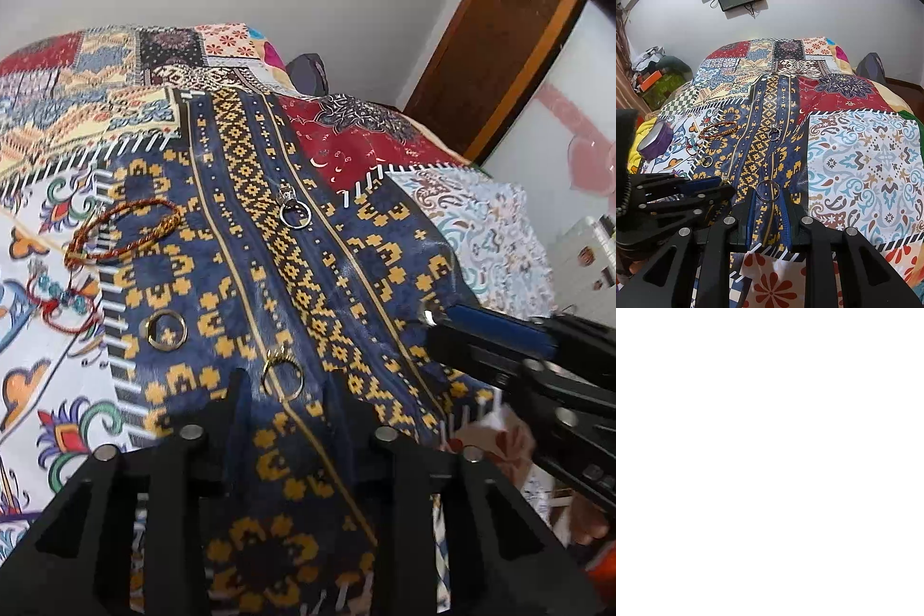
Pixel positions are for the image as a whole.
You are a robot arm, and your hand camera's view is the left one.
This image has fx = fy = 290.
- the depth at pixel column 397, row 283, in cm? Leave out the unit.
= 14.8
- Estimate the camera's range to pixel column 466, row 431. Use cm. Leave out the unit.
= 12.9
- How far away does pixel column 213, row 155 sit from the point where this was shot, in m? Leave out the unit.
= 0.176
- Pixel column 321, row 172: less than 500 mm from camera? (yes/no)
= Yes.
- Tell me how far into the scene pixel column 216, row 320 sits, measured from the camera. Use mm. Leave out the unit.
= 125
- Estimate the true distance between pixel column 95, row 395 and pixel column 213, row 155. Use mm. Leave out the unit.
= 168
